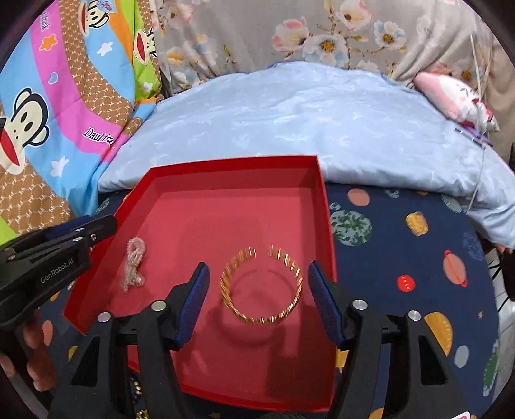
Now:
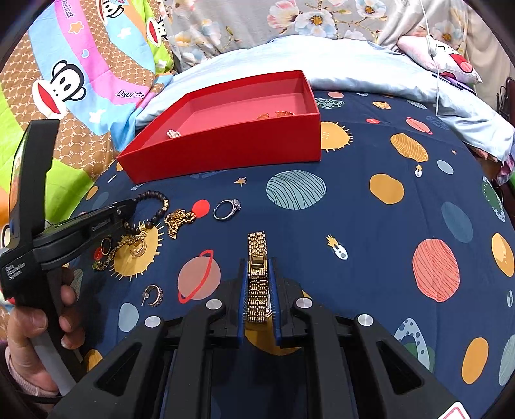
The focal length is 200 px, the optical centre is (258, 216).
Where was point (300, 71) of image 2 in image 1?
[314, 157]
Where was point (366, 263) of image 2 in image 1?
out of view
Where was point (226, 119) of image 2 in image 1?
[198, 242]
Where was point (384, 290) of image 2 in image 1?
out of view
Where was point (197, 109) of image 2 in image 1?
[167, 191]
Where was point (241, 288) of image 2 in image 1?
on the gripper
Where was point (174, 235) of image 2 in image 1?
out of view
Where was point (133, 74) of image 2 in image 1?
[107, 105]
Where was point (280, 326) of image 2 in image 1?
on the gripper
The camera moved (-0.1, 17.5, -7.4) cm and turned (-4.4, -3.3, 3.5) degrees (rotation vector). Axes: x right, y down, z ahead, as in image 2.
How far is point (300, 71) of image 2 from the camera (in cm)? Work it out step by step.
In image 1: (314, 157)
Lens distortion: too large to triangulate
Depth ≈ 28.8 cm
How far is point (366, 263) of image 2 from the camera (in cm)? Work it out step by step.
In image 1: out of view, so can't triangulate
Depth ≈ 11.3 cm
